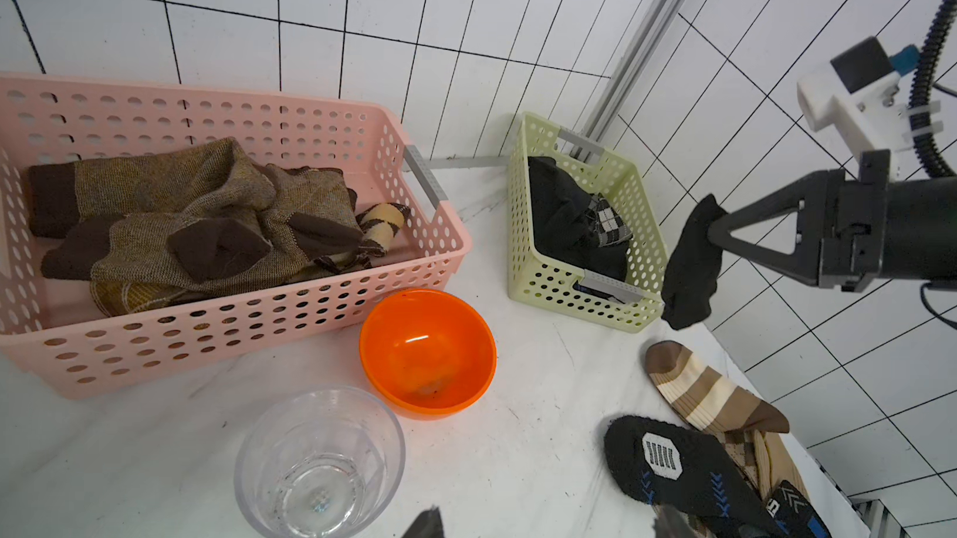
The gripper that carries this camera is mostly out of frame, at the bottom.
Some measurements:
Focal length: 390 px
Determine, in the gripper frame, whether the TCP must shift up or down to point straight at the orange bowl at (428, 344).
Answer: Down
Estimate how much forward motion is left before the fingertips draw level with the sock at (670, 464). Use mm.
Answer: 244 mm
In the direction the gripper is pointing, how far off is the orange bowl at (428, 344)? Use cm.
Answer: 24.7 cm
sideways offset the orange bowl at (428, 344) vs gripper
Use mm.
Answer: 98 mm to the left
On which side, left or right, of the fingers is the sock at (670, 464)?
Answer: Right
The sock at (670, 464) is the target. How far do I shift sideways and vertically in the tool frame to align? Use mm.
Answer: 146 mm to the right and 252 mm down
